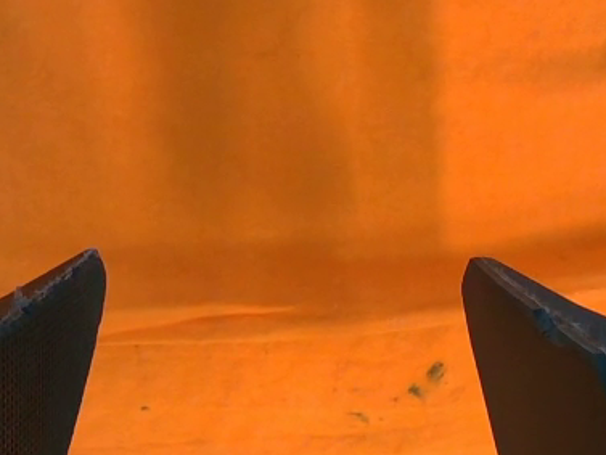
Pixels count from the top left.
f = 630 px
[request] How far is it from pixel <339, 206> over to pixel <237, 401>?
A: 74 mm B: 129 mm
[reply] A
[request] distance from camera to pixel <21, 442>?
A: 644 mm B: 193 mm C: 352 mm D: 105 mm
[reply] D
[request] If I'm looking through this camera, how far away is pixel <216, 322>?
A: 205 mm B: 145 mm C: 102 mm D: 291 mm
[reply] A
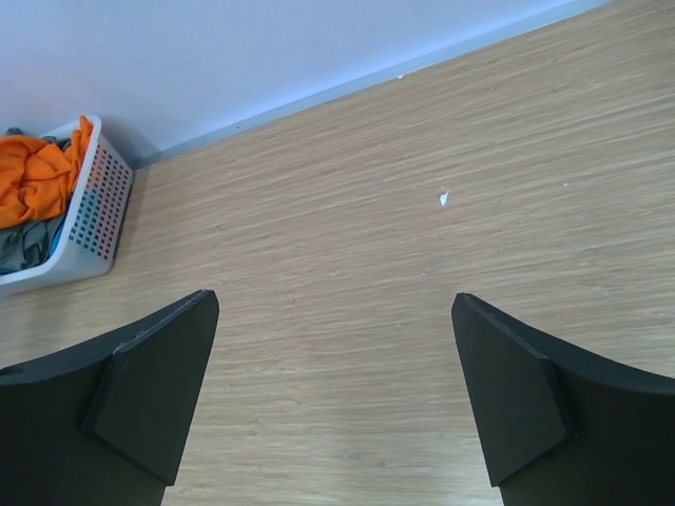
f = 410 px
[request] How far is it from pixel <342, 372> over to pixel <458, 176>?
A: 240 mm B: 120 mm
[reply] A
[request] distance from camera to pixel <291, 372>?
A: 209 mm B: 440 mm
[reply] B
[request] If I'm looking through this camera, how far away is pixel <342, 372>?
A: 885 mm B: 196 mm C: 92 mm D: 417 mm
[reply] D
